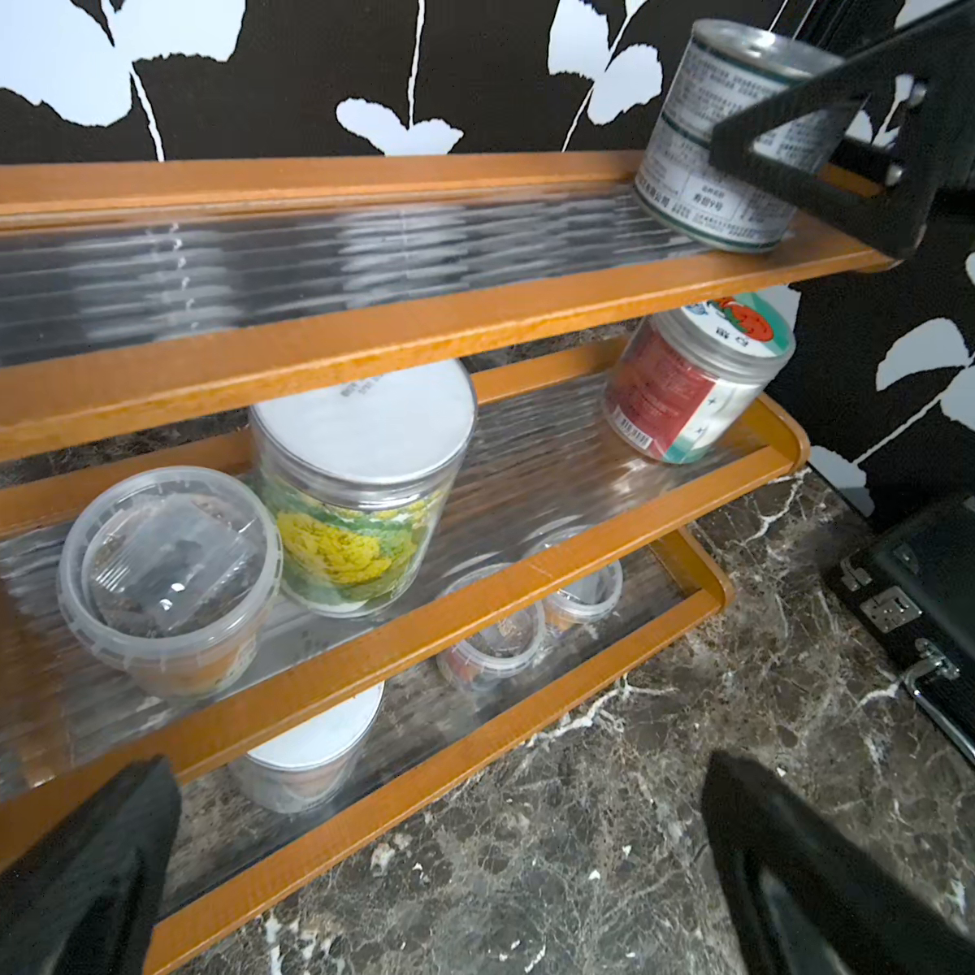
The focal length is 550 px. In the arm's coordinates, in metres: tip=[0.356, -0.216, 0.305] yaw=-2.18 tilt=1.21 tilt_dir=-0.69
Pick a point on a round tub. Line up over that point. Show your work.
Round tub: pixel (174, 574)
Going straight down, the gripper lands at: (332, 929)
Error right in the image: about -0.077 m
Error up in the image: about 0.073 m
Image right, in the arm's axes = (cos(yaw), sin(yaw)) = (cos(-2.18), sin(-2.18)) = (-0.572, -0.820)
Image up, in the arm's axes = (-sin(yaw), cos(yaw)) = (0.820, -0.572)
Move = error right * image right + error up * image up = -0.077 * (-0.572, -0.820) + 0.073 * (0.820, -0.572) = (0.104, 0.021) m
Goal = tip + move = (0.356, -0.216) + (0.104, 0.021) = (0.460, -0.195) m
Distance to move = sqrt(0.104^2 + 0.021^2) = 0.106 m
Lined up before moving (within 0.02 m)? 0.106 >= 0.02, so no
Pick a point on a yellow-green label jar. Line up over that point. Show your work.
Yellow-green label jar: pixel (359, 506)
Going straight down, the gripper lands at: (332, 929)
Error right in the image: about -0.019 m, after correcting for the viewing angle (in raw pixels, the point is right of the landing spot)
Error up in the image: about 0.092 m
Image right, in the arm's axes = (cos(yaw), sin(yaw)) = (cos(-2.18), sin(-2.18)) = (-0.572, -0.820)
Image up, in the arm's axes = (-sin(yaw), cos(yaw)) = (0.820, -0.572)
Move = error right * image right + error up * image up = -0.019 * (-0.572, -0.820) + 0.092 * (0.820, -0.572) = (0.086, -0.037) m
Goal = tip + move = (0.356, -0.216) + (0.086, -0.037) = (0.442, -0.253) m
Distance to move = sqrt(0.086^2 + (-0.037)^2) = 0.094 m
Lined up before moving (within 0.02 m)? 0.094 >= 0.02, so no
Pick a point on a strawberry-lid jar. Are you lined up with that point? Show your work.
Strawberry-lid jar: pixel (688, 388)
Going straight down, the gripper lands at: (332, 929)
Error right in the image: about 0.163 m
Error up in the image: about 0.223 m
Image right, in the arm's axes = (cos(yaw), sin(yaw)) = (cos(-2.18), sin(-2.18)) = (-0.572, -0.820)
Image up, in the arm's axes = (-sin(yaw), cos(yaw)) = (0.820, -0.572)
Move = error right * image right + error up * image up = 0.163 * (-0.572, -0.820) + 0.223 * (0.820, -0.572) = (0.090, -0.261) m
Goal = tip + move = (0.356, -0.216) + (0.090, -0.261) = (0.446, -0.477) m
Distance to move = sqrt(0.090^2 + (-0.261)^2) = 0.276 m
Lined up (within 0.02 m)? 0.276 >= 0.02, so no
